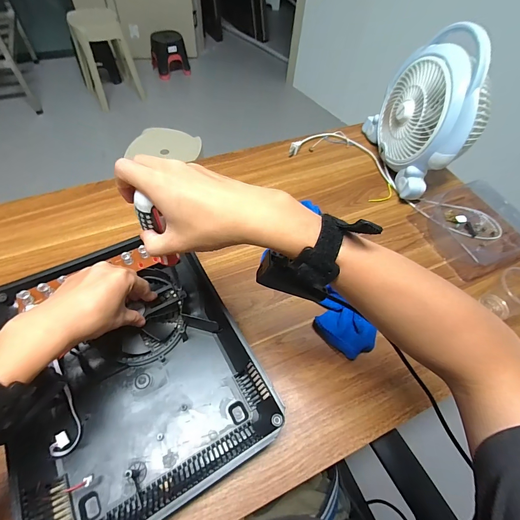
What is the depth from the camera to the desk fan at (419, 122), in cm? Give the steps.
Edges: (490, 40), (379, 155)
Actual size across the view ≈ 32.2 cm
Size in the image = √((490 − 379)² + (155 − 40)²) = 160 px
Focal length ≈ 300 px
Depth = focal length × actual size / size in the image = 300 × 32.2 / 160 = 60.4 cm
